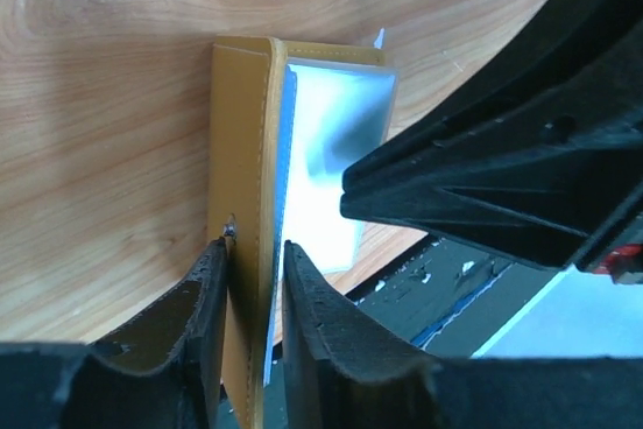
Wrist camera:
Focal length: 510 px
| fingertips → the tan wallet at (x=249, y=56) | 2.2 in |
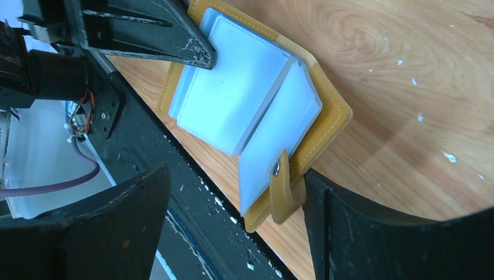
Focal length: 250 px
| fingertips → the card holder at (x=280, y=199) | 1.4 in |
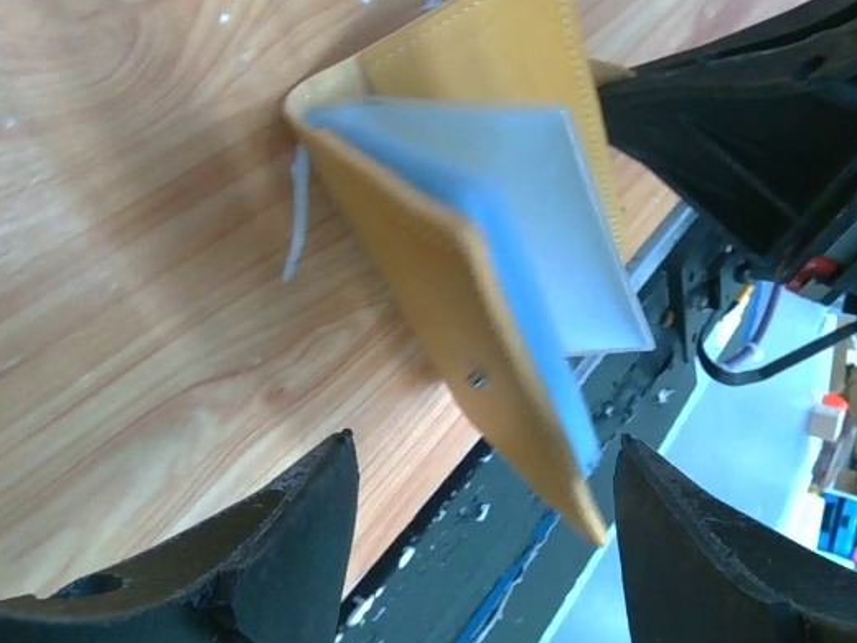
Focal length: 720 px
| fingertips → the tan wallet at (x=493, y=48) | 4.0 in |
